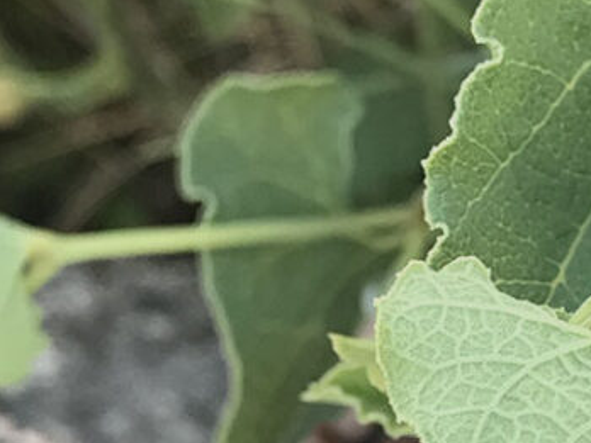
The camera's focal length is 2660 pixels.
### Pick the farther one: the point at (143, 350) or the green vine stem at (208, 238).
The point at (143, 350).

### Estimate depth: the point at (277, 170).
20.3 centimetres.

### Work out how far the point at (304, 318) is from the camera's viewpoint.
20.5 centimetres.

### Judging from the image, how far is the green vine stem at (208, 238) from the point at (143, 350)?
4.8 centimetres.

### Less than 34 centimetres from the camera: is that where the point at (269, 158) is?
Yes.

